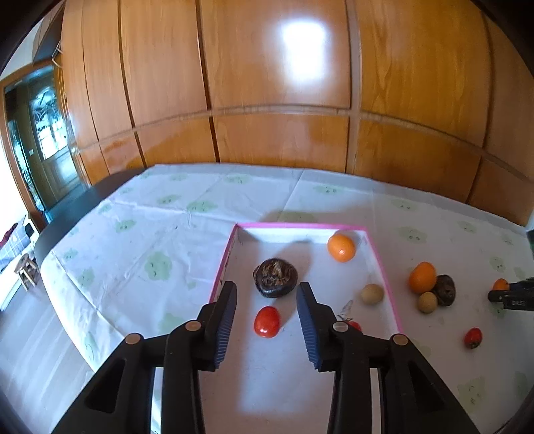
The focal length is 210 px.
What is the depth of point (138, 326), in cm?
19.4
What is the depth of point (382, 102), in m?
0.328
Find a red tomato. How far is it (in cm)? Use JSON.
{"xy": [266, 321], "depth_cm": 17.6}
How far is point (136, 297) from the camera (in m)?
0.227
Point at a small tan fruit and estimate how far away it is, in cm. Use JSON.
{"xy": [372, 294], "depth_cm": 19.2}
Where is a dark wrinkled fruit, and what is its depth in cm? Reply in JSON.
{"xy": [274, 277], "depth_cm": 21.2}
